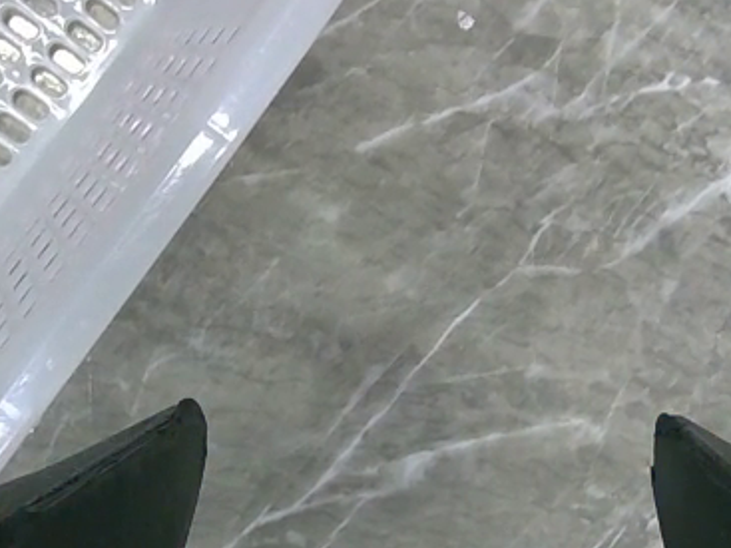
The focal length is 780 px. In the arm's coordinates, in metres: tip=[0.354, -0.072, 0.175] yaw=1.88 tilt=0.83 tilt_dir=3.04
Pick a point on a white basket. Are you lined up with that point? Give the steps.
White basket: pixel (64, 30)
Going straight down, the gripper lands at: (275, 326)
Error right in the picture ≈ -0.067 m
Error up in the picture ≈ 0.099 m
Picture right, in the arm's axes = (cos(yaw), sin(yaw)) = (cos(1.88), sin(1.88)) = (-0.304, 0.953)
Picture up, in the arm's axes = (-sin(yaw), cos(yaw)) = (-0.953, -0.304)
Move = error right · picture right + error up · picture up = -0.067 · (-0.304, 0.953) + 0.099 · (-0.953, -0.304) = (-0.074, -0.094) m
Target = tip + move = (0.354, -0.072) + (-0.074, -0.094) = (0.280, -0.166) m
Distance to move = √((-0.074)² + (-0.094)²) = 0.120 m
Lined up (within 0.02 m)? 0.120 ≥ 0.02, so no
